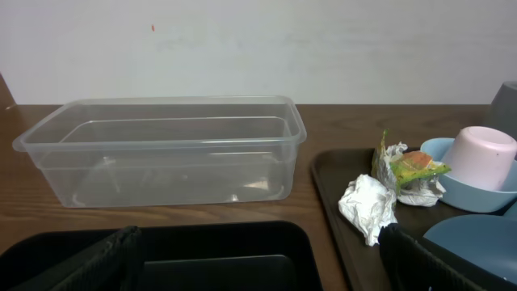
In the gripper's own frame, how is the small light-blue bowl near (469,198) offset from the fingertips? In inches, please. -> right 9.6, down 4.5, forward 6.8
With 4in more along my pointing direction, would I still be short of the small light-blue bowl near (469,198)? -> Yes.
